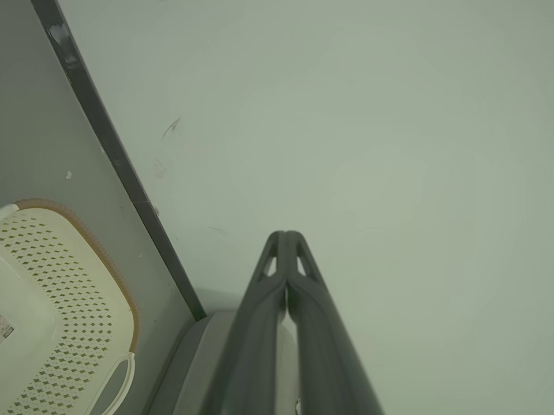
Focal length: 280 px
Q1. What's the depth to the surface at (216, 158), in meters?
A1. 0.583 m

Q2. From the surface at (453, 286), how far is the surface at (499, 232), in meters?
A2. 0.164 m

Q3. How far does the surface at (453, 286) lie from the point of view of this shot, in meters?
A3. 0.621 m

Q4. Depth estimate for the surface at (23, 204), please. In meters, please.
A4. 0.303 m

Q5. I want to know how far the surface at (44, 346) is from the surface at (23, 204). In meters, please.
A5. 0.271 m

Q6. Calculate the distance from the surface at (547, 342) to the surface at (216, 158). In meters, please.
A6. 0.825 m

